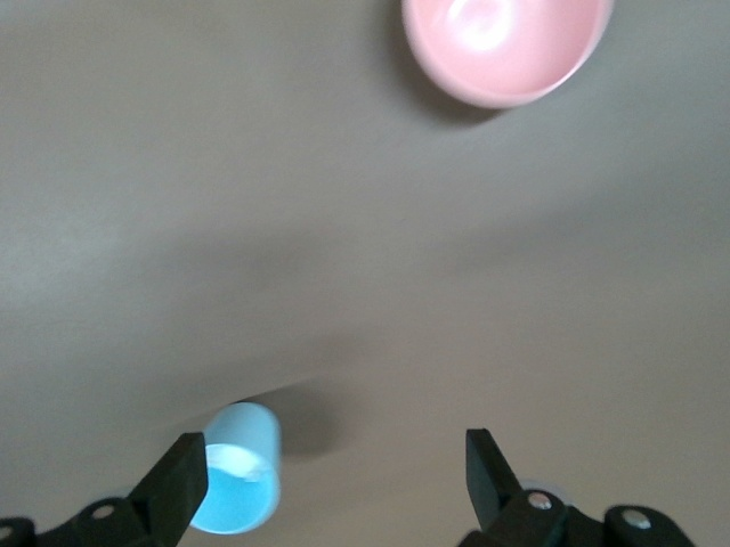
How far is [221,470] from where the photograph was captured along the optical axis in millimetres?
338

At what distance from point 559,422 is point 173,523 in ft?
1.274

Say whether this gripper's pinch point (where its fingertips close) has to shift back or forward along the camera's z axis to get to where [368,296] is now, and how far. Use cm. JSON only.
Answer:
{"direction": "forward", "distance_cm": 21.8}

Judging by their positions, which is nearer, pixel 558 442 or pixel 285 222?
pixel 285 222

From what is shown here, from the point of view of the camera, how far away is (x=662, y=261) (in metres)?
0.388

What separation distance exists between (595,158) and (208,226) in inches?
12.81

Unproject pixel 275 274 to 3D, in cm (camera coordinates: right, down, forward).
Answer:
(-7.8, -0.1, 37.3)

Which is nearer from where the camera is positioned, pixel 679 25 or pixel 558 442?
pixel 679 25

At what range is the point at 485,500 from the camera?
12.4 centimetres

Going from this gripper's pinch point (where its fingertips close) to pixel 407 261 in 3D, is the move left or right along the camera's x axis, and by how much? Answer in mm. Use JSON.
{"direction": "right", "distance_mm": 45}

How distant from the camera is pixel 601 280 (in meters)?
0.390

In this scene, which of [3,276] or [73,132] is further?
[3,276]

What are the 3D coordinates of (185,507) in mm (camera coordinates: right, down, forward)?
(-54, 69, 130)

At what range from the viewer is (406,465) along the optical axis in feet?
1.389

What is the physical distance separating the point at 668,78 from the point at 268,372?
414 mm

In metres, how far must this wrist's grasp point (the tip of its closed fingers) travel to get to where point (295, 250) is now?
0.226

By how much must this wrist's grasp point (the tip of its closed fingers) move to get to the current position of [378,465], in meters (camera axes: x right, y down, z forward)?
(0.021, 0.123, 0.258)

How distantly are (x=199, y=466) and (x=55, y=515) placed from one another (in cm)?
39.9

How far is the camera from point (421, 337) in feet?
1.291

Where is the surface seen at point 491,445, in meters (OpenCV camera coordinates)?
(0.038, 0.052, 0.134)

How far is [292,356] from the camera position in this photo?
0.391 meters

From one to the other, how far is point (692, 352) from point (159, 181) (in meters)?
0.499

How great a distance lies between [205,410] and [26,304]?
0.174m

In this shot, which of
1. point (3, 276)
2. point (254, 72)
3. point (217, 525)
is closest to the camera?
point (217, 525)

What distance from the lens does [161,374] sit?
388mm

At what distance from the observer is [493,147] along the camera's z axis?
14.08 inches

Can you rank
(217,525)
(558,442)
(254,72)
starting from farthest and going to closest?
(558,442)
(254,72)
(217,525)
